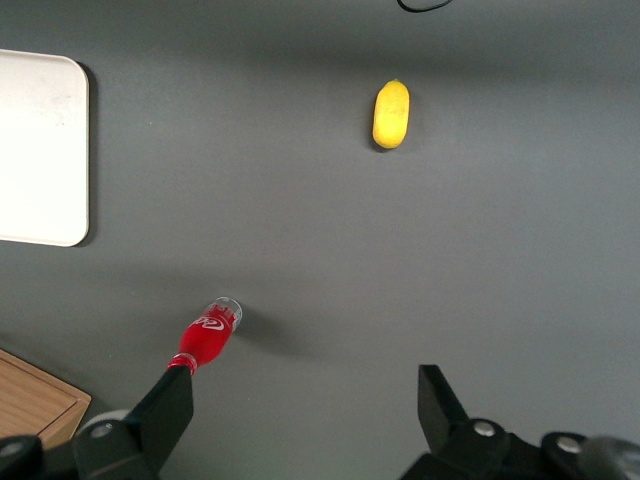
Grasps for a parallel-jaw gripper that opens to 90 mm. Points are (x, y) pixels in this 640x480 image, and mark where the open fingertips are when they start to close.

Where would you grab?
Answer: [[365, 115], [411, 116]]

